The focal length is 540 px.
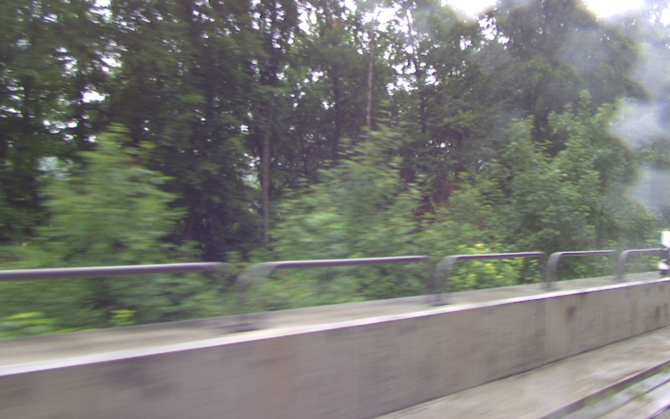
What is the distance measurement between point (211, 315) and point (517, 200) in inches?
368

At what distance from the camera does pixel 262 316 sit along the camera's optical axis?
31.9ft

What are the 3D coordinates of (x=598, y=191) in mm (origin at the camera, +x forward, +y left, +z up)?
(17038, -8076, 528)

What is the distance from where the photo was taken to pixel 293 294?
27.3ft

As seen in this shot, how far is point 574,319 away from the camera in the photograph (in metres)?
6.00

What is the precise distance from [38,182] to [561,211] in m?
15.1

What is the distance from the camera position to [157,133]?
1703 centimetres

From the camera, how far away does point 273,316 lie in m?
9.44

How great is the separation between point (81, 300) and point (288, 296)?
3.98 meters

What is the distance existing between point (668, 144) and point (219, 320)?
105ft

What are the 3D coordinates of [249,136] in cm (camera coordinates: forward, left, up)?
(2286, 361, 293)

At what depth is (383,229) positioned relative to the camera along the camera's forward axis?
35.6 ft

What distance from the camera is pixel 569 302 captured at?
590cm

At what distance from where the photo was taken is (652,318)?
7.56 m

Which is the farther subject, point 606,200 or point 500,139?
point 500,139

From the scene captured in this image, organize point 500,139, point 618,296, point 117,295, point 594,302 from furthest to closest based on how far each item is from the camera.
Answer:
point 500,139 → point 117,295 → point 618,296 → point 594,302

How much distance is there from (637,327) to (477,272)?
4.82 meters

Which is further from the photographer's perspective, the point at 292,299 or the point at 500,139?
the point at 500,139

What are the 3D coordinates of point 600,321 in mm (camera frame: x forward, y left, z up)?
(6433, -3110, -1272)

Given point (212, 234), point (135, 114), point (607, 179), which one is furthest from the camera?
point (212, 234)

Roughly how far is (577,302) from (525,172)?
9750mm

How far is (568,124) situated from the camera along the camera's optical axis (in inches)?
749

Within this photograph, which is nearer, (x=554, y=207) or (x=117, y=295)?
(x=117, y=295)
